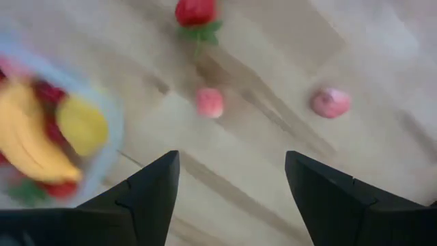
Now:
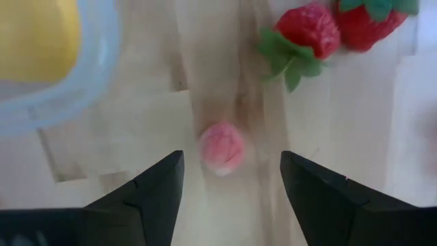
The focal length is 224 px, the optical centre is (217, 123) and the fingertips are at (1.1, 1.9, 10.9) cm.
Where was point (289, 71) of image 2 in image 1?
[202, 37]
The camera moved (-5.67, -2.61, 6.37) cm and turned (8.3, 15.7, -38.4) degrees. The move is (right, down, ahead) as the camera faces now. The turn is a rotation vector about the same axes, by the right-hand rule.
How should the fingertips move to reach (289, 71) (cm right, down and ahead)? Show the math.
Same point in image 1: (202, 37)
Lens distortion: small
Corrected for the turn = (202, 37) rotated by (-8.3, -15.7, 38.4) degrees = (191, 58)
Shift in x = 191 - 289 = -98 px
Pixels from centre = 191 - 217 = -26 px
Depth = (focal length × move right - pixels from centre × move ahead) / shift = (224 × (-5.67) - (-26) × 6.37) / (-98) = (-1270.08 - (-165.62)) / (-98) = -1104.46 / (-98) = 11.3 cm
Right of the camera = (x - centre x) × depth / focal length = (289 - 217) × 11.3 / 224 = 3.6 cm
Down from the camera = (y - centre y) × depth / focal length = (71 - 123) × 11.3 / 224 = -2.6 cm
Offset = (right, down, depth) - fingertips = (3.6, -2.6, 11.3) - (1.1, 1.9, 10.9) = (2.5, -4.5, 0.4) cm
If I closed now, would that point be between the fingertips? no
